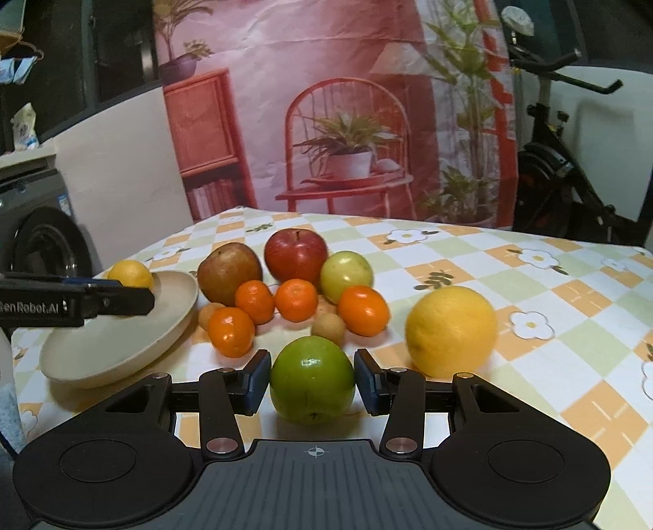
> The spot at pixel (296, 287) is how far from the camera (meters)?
0.268 metres
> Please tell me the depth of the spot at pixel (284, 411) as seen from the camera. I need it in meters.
0.139 metres
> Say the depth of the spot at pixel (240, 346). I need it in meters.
0.233 metres
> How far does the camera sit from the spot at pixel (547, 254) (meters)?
0.311 metres
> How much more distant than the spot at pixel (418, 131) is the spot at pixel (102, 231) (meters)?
0.247 metres
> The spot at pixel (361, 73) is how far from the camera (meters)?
0.811 metres
